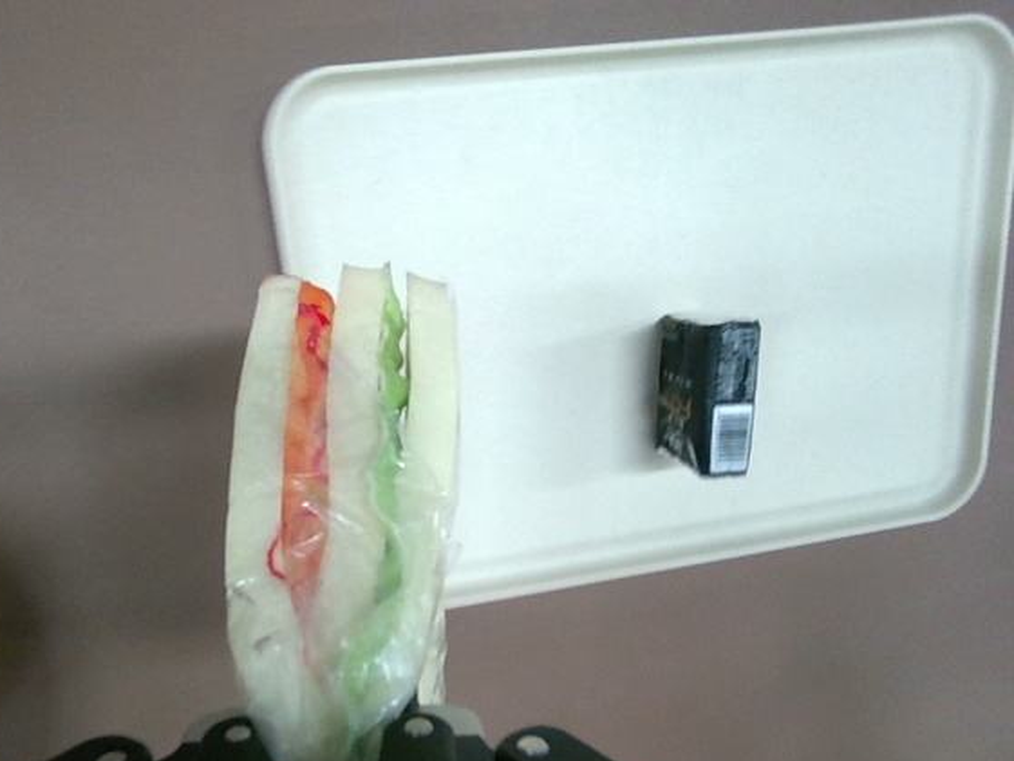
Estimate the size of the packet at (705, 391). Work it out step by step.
Real span ≈ 7.1 cm
Edges: (702, 476), (709, 324)
Span in pixels = √((709 − 702)² + (476 − 324)²) = 152 px
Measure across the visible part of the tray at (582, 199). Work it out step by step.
Real span ≈ 27.4 cm
Edges: (634, 44), (676, 566)
Span in pixels = √((676 − 634)² + (566 − 44)²) = 524 px
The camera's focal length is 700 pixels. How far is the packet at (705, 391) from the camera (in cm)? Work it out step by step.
Depth = focal length × real span / span in pixels = 700 × 7.1 / 152 = 32.7 cm
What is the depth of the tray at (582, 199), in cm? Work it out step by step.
Depth = focal length × real span / span in pixels = 700 × 27.4 / 524 = 36.6 cm
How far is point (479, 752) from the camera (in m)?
0.117
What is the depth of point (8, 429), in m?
0.335
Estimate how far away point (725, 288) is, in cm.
36.8
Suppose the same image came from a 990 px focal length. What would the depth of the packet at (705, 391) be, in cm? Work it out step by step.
Depth = focal length × real span / span in pixels = 990 × 7.1 / 152 = 46.2 cm
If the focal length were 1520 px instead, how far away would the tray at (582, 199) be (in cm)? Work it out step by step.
Depth = focal length × real span / span in pixels = 1520 × 27.4 / 524 = 79.5 cm
